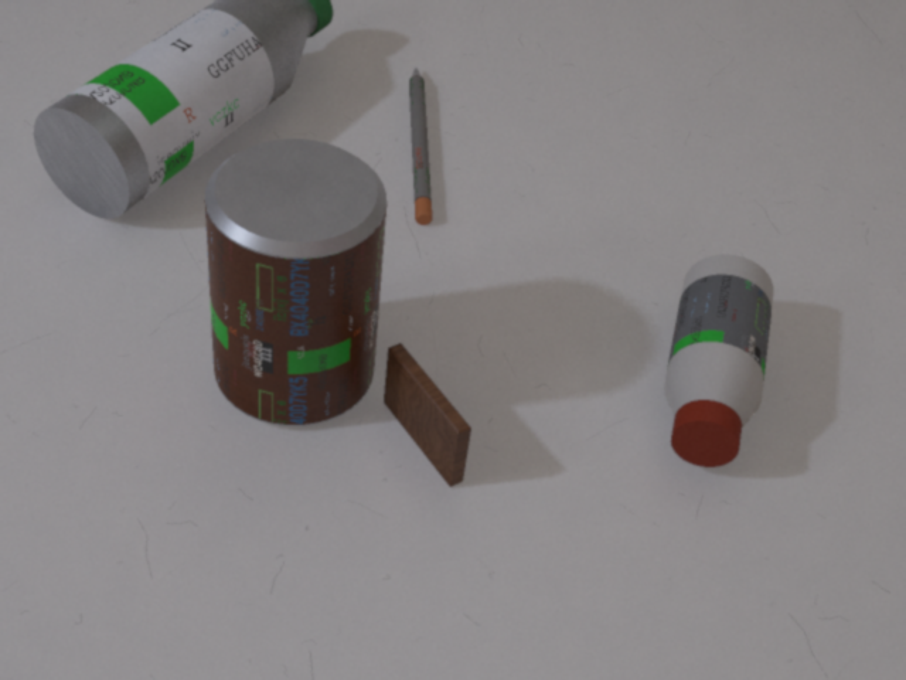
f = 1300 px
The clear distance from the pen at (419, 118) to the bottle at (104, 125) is 5.6cm.
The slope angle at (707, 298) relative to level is 32°.
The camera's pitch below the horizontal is 45°.
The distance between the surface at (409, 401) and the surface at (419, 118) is 22.6cm.
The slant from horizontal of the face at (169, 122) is 57°.
